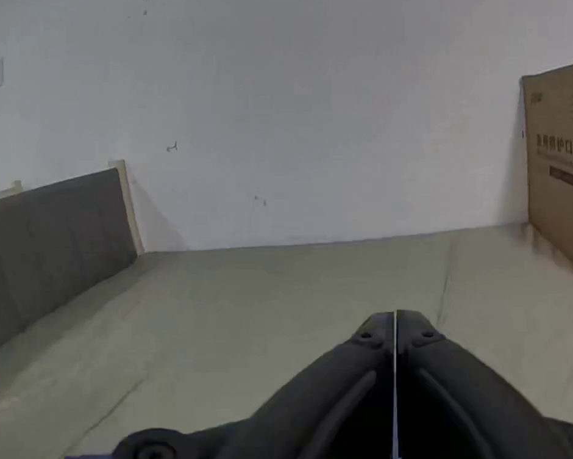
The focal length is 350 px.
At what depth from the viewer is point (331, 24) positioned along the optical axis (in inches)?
38.07

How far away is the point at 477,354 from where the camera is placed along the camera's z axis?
0.487 metres

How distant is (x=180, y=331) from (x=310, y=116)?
2.438ft

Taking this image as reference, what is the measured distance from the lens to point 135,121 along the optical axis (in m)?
1.277

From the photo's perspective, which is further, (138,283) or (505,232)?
(138,283)

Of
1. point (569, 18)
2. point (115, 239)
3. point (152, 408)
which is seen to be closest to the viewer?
point (152, 408)

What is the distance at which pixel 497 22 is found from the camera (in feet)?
2.641

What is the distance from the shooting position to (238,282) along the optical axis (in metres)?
0.989

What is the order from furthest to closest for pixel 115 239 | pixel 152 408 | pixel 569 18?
1. pixel 115 239
2. pixel 569 18
3. pixel 152 408

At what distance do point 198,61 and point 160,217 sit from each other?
60.9 centimetres

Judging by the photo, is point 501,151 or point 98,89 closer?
point 501,151

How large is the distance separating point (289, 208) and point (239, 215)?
0.192m

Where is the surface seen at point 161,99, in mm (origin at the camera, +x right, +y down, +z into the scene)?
(-492, -456, 1216)

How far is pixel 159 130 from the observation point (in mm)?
1256

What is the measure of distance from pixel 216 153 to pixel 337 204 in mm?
465

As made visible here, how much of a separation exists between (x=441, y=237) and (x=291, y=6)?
909mm

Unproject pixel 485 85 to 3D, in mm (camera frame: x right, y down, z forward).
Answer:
(610, -448, 887)

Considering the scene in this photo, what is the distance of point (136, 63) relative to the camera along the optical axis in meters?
1.207

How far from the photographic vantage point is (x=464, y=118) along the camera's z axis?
941mm

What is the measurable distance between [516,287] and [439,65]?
2.340 ft

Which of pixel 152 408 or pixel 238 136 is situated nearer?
pixel 152 408

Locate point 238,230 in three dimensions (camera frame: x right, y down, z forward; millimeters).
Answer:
(-176, 6, 1279)

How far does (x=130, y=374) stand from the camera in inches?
24.67
